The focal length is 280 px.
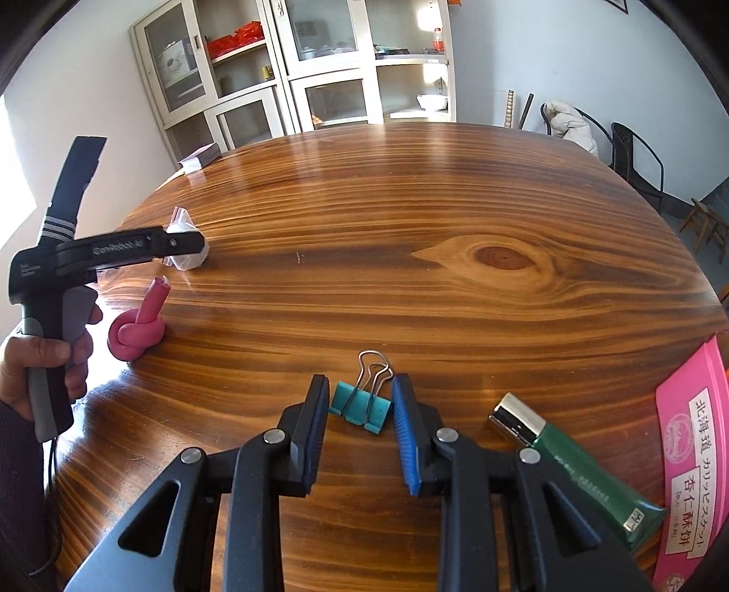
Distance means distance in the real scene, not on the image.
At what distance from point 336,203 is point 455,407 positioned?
213 millimetres

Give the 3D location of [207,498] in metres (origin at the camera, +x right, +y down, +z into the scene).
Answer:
(-0.040, 0.050, 0.054)

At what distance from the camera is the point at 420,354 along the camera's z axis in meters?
0.142

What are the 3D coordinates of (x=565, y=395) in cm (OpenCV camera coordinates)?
(10.7, 4.3, 11.2)

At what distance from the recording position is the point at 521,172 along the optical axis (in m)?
0.275

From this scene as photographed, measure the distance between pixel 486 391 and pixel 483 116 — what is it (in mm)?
1906

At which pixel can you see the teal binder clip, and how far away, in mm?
[361,406], 122 mm

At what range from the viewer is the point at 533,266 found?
171mm

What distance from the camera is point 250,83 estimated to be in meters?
1.162

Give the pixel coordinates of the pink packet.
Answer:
(692, 460)

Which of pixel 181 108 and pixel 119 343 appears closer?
pixel 119 343

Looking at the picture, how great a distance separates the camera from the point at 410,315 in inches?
6.29

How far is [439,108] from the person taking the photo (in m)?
1.155

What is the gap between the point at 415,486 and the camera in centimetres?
6.3

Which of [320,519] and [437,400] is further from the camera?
[437,400]

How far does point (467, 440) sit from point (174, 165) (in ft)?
6.429

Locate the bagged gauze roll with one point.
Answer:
[191,260]

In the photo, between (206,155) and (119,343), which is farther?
(206,155)

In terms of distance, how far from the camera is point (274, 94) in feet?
3.483

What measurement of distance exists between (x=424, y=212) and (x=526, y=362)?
0.505ft
